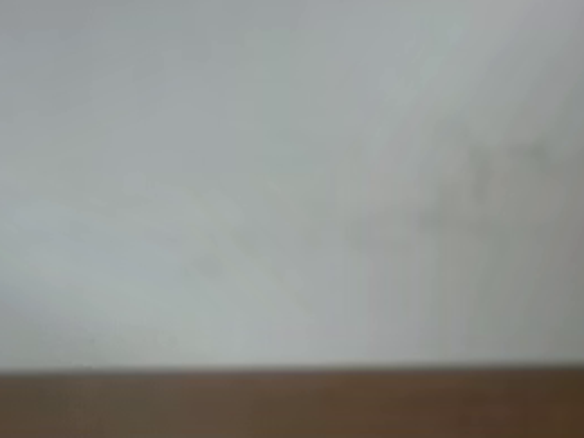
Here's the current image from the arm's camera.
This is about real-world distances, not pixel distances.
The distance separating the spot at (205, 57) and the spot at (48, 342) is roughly 28.8 cm.
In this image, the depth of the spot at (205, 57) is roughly 57.9 cm.
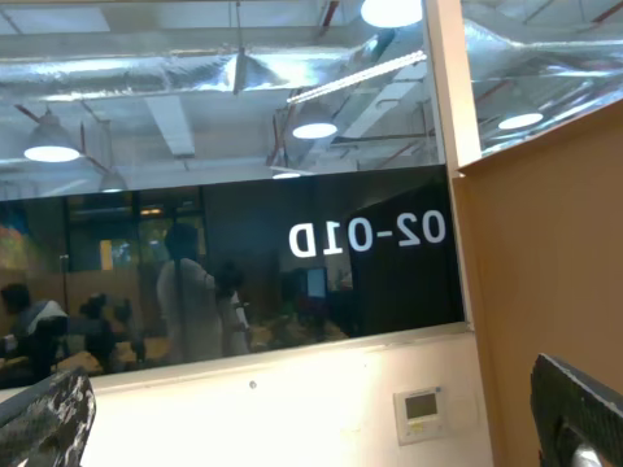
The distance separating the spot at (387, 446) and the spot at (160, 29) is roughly 155.7 cm.
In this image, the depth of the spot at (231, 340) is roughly 99.9 cm.
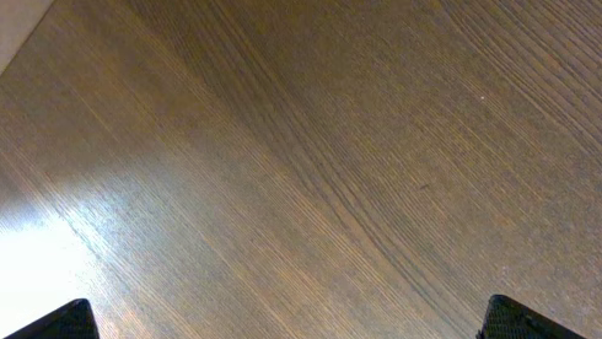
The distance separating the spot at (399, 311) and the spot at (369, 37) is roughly 22.6 cm.
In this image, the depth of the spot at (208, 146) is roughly 35.7 cm.
